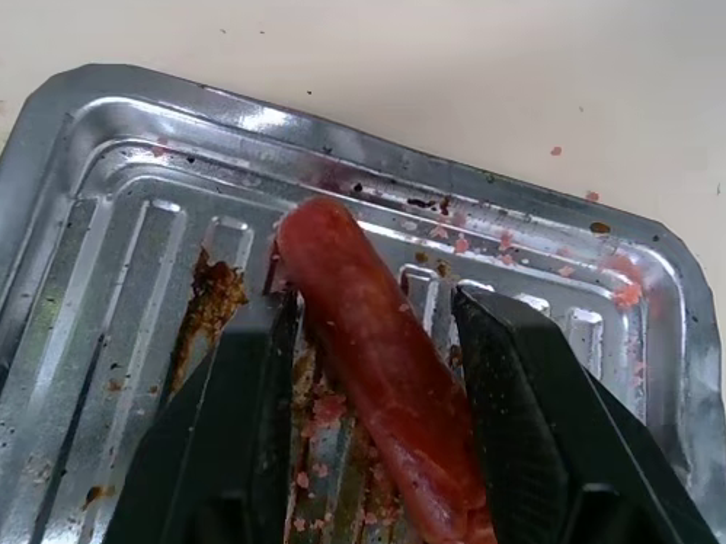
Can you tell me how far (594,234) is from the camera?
0.13 m

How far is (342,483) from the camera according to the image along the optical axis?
0.344 ft

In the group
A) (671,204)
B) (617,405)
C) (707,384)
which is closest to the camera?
(617,405)

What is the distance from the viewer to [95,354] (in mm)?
98

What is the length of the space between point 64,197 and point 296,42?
0.07m

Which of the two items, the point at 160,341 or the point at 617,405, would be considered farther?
the point at 160,341

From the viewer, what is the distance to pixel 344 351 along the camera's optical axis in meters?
0.09

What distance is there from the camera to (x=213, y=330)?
4.17 inches

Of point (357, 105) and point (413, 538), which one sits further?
point (357, 105)

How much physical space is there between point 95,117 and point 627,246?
11.3 cm

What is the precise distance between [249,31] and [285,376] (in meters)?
0.09

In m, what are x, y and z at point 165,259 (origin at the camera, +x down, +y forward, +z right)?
(-0.002, 0.107, -0.037)

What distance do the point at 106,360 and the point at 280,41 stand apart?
0.08 m

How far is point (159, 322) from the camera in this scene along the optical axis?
0.340 feet

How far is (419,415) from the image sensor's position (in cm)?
9.0

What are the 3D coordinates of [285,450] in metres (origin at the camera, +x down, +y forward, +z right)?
(0.027, 0.086, -0.012)

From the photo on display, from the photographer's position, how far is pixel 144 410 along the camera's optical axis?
3.86 inches

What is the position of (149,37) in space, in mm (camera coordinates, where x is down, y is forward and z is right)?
(-53, 127, -48)

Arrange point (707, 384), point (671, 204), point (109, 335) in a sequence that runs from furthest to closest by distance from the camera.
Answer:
point (671, 204), point (707, 384), point (109, 335)

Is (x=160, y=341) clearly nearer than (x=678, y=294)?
Yes

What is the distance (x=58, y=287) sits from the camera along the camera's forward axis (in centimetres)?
9.9

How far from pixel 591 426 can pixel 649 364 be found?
0.07 m
